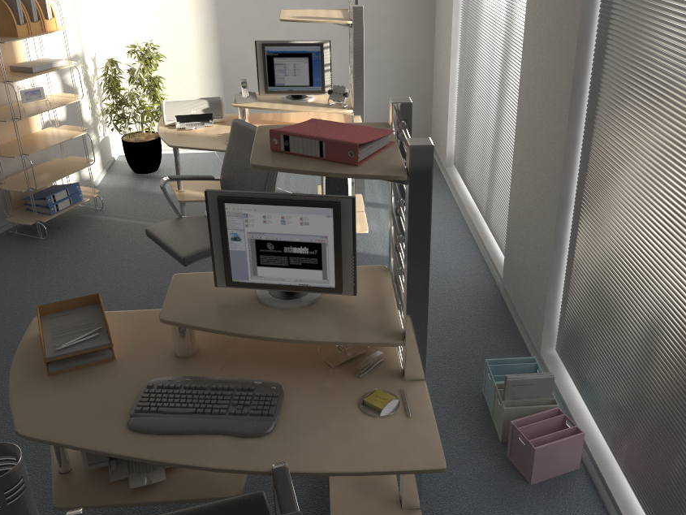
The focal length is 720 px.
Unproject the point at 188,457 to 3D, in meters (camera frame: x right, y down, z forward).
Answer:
(-0.45, 0.59, 2.15)

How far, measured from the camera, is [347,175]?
83.9 inches

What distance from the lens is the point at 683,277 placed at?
2.34 meters

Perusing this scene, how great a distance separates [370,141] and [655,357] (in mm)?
1312

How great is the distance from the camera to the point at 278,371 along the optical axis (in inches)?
98.8

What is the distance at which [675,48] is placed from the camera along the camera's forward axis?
232 cm

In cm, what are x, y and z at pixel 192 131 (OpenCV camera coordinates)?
(-104, -87, 500)

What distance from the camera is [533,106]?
365 cm

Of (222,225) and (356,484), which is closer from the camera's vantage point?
(222,225)

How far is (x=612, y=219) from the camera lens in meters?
2.90

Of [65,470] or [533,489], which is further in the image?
[533,489]

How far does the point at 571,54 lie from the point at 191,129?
112 inches

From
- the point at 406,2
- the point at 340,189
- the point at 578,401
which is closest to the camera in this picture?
the point at 578,401

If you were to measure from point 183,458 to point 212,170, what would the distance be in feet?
14.9

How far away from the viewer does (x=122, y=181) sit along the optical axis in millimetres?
6210

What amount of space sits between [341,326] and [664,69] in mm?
1408

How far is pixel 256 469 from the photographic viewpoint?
2.10 m

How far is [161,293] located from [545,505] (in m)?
2.61

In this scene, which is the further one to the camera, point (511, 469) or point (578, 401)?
point (578, 401)

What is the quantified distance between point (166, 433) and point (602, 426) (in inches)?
74.5

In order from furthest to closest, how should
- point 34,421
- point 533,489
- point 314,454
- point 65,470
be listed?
1. point 533,489
2. point 65,470
3. point 34,421
4. point 314,454

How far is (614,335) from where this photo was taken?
2932 millimetres

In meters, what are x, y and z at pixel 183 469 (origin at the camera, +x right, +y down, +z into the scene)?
(-0.59, 0.79, 2.74)
